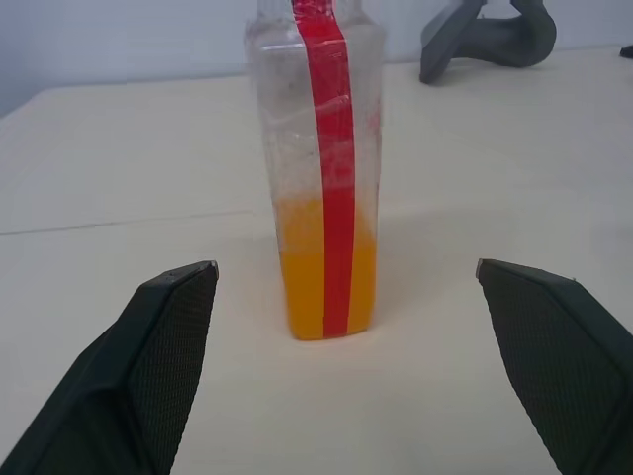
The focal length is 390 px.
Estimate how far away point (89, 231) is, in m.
0.29
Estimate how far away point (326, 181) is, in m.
0.15
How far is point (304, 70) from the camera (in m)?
0.13
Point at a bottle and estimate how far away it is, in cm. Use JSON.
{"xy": [315, 49], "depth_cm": 13.1}
